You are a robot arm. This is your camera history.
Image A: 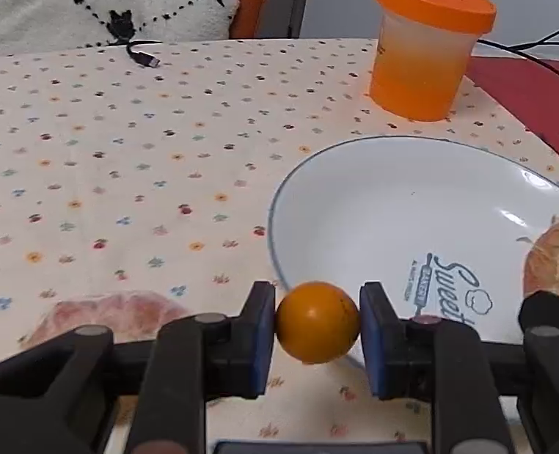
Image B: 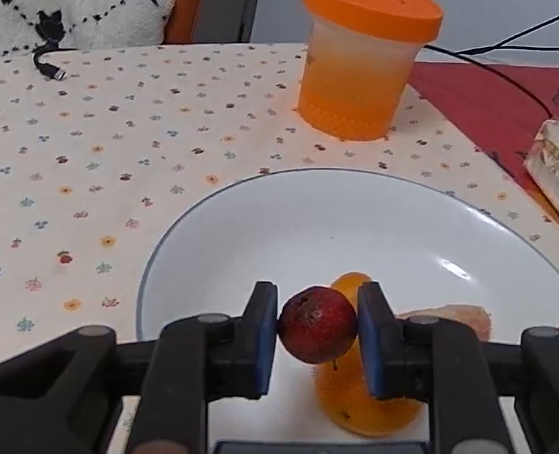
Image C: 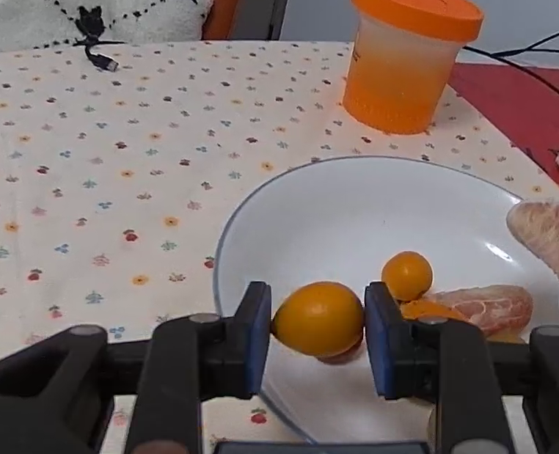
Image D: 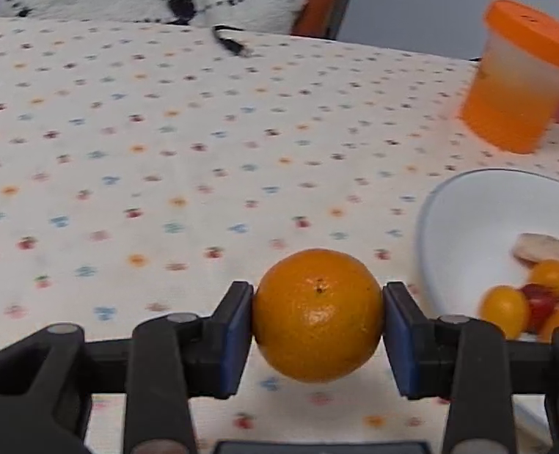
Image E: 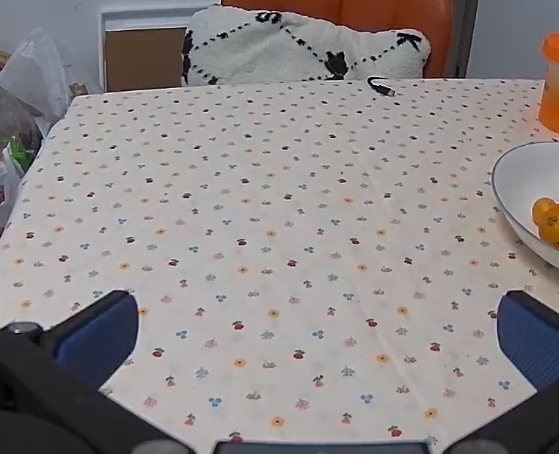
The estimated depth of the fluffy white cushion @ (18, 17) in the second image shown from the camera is 66.2 centimeters.
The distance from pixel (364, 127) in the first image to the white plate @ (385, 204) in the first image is 11.6 centimeters.
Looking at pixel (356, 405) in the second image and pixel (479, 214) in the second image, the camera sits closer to pixel (356, 405) in the second image.
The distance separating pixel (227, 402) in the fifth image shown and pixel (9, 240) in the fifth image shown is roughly 23.7 centimeters.
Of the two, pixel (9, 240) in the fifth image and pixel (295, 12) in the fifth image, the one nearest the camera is pixel (9, 240) in the fifth image.
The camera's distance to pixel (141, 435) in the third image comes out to 6.9 centimeters.
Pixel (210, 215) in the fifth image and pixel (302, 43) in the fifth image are 63.4 centimeters apart.
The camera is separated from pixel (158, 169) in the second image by 32.9 centimeters.
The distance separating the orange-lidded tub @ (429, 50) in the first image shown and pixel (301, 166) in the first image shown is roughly 18.4 centimeters.
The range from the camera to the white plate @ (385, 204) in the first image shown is 32.1 centimeters.
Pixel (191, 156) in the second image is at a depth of 34.6 centimeters.
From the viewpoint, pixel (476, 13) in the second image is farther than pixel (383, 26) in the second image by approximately 63.7 centimeters.
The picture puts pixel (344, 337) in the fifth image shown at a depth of 35.2 centimeters.
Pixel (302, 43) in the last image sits 98.4 centimeters from the camera.
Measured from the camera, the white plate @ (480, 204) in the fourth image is 29.7 centimeters away.
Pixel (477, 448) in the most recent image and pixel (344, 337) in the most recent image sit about 29.3 centimeters from each other.
